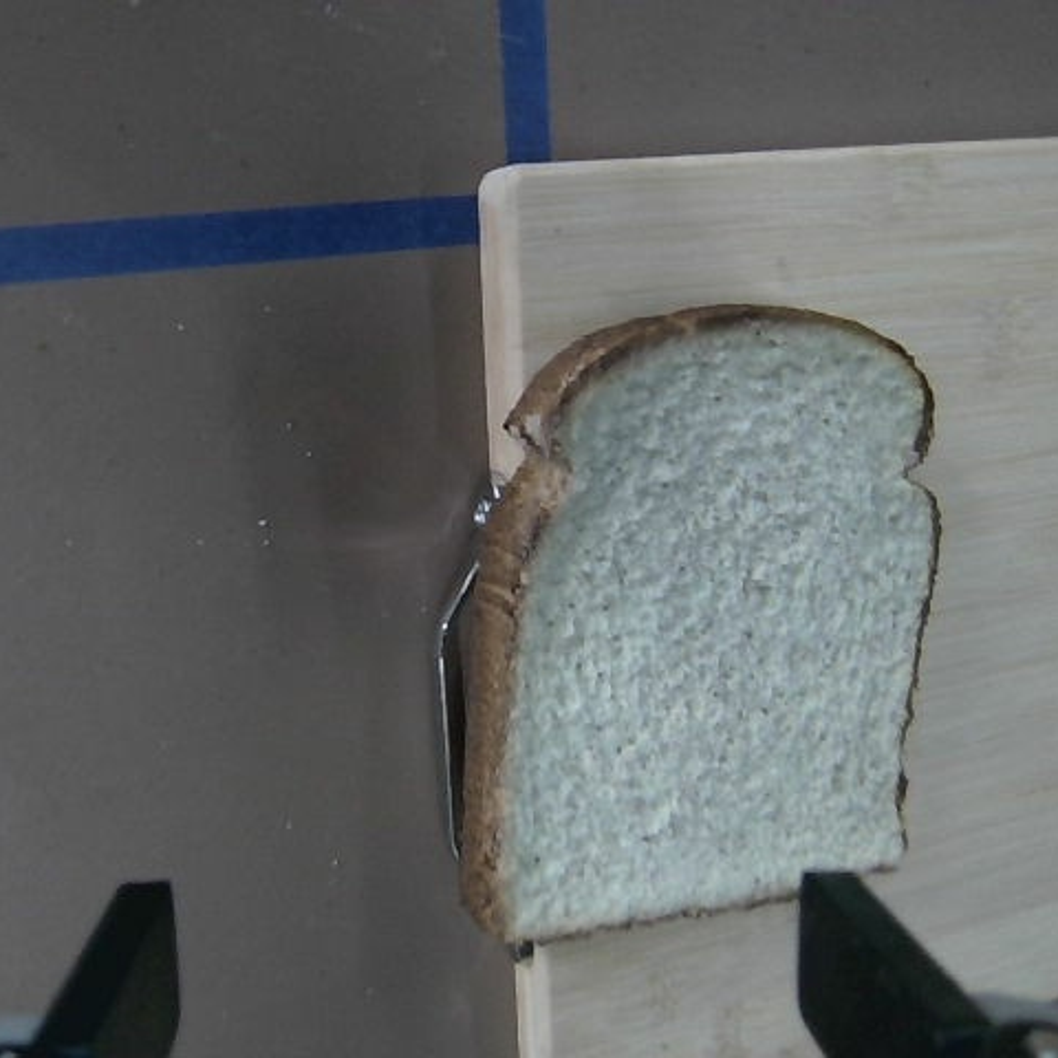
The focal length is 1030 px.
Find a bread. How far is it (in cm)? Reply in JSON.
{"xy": [710, 545], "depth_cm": 21.6}
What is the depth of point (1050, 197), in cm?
23.5
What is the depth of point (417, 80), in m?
0.201
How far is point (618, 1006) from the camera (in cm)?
25.1
